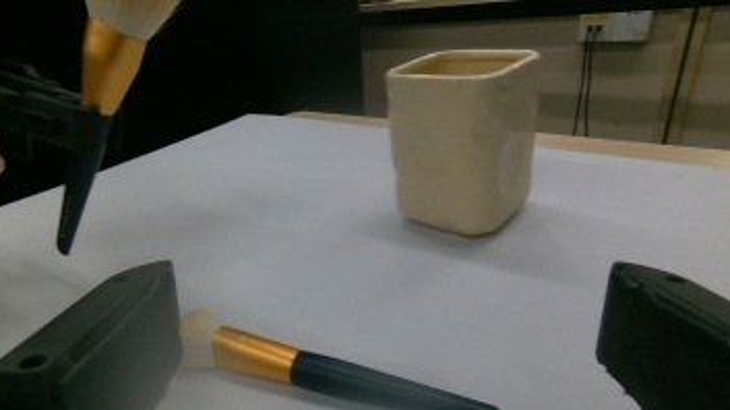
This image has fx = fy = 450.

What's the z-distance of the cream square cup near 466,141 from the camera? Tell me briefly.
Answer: Somewhere near 27.1 cm.
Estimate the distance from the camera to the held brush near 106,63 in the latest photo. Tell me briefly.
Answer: Somewhere near 22.7 cm.
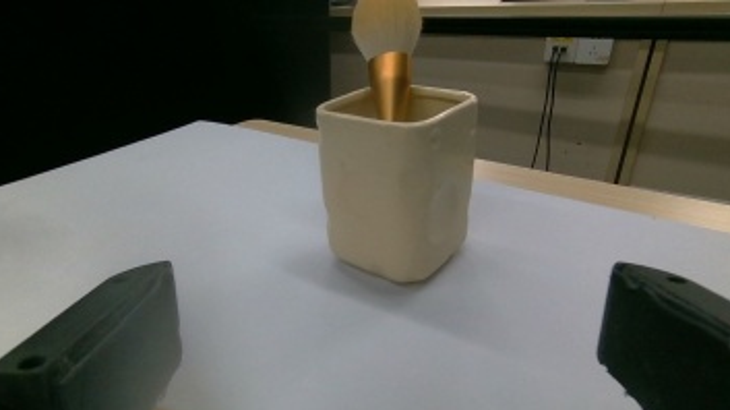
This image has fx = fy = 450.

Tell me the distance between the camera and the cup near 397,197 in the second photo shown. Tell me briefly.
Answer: 25.7 cm or so.
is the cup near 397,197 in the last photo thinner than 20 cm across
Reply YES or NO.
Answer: YES
